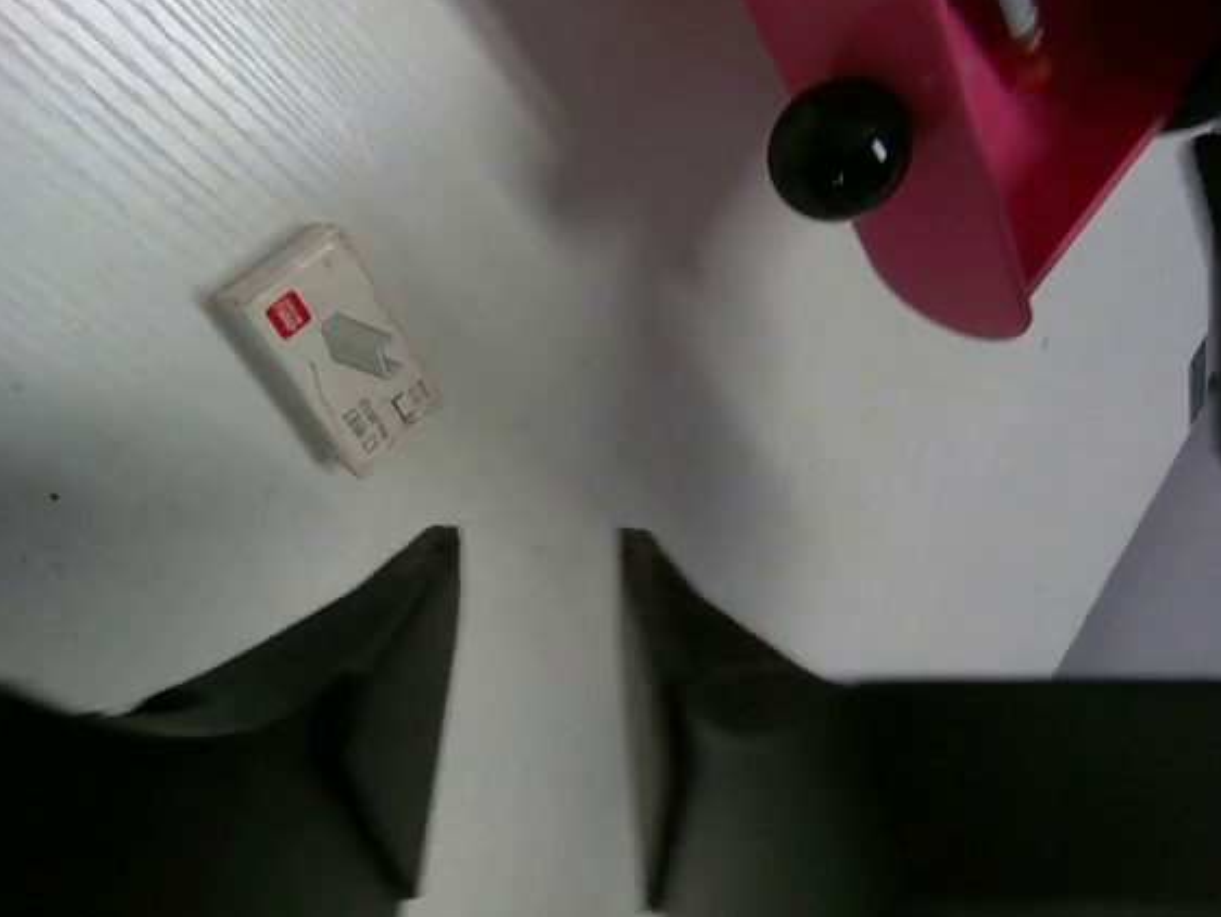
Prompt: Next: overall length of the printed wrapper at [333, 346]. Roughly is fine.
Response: 54 mm

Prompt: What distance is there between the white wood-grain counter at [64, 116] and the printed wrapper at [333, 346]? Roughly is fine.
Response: 69 mm

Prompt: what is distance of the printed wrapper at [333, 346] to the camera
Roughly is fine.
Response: 198 mm

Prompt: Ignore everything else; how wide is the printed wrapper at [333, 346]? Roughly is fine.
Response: 29 mm

